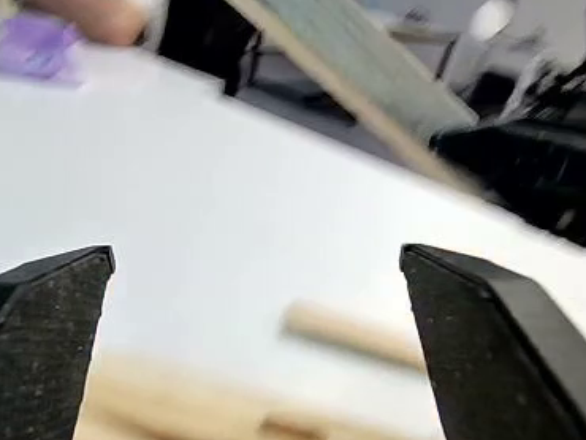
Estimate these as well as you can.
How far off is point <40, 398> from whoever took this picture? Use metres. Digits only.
0.07
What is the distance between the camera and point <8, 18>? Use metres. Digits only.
0.62
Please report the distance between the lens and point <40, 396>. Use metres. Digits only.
0.07
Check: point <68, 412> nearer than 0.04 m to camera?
No.
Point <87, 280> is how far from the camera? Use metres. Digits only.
0.09
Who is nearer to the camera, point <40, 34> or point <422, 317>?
point <422, 317>
